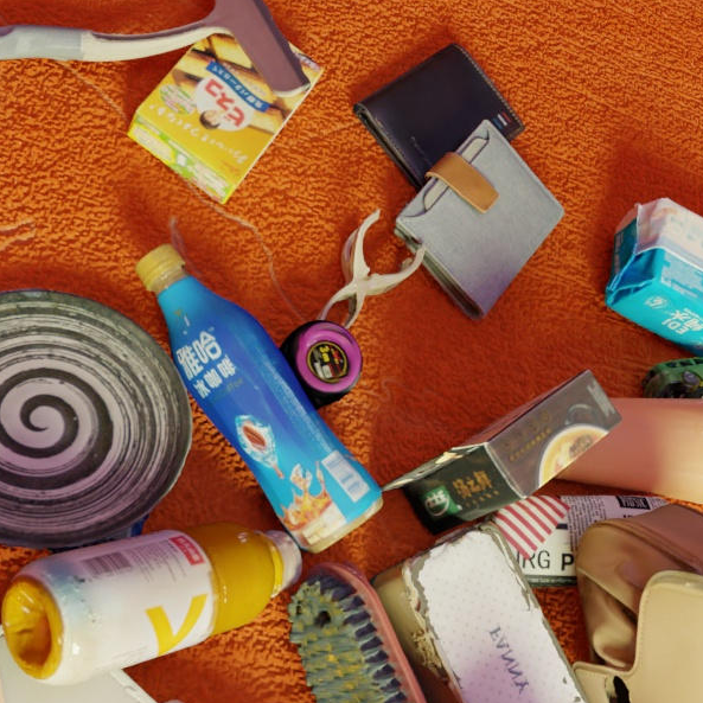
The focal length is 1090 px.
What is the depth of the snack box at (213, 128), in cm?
79.2
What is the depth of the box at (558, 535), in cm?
76.9
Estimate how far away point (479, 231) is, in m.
0.81
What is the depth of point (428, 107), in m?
0.86
